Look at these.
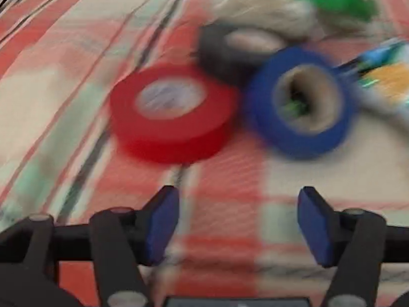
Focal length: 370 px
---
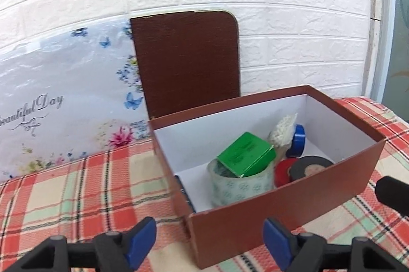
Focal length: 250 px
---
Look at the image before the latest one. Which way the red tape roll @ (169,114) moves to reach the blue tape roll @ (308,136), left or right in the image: right.
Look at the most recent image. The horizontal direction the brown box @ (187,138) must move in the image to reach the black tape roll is right.
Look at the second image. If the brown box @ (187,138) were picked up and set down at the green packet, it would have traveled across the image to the right.
